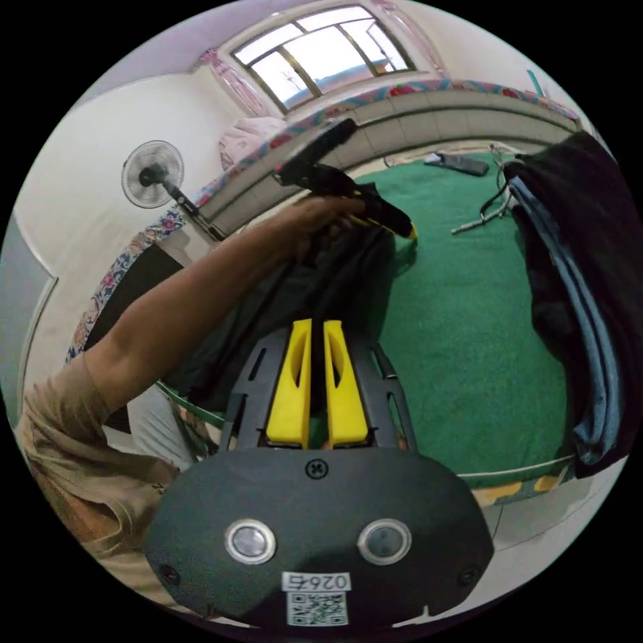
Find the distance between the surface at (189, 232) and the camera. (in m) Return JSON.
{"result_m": 1.53}

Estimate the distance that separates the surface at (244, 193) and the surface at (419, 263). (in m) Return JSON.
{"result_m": 1.70}

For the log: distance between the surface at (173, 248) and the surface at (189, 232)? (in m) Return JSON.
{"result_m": 0.32}

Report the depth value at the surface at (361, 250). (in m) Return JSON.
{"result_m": 0.36}

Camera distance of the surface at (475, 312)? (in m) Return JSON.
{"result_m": 0.21}

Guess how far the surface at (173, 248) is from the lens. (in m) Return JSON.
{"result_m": 1.33}

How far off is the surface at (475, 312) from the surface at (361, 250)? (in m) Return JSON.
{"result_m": 0.24}

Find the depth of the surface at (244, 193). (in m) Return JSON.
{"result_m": 1.33}

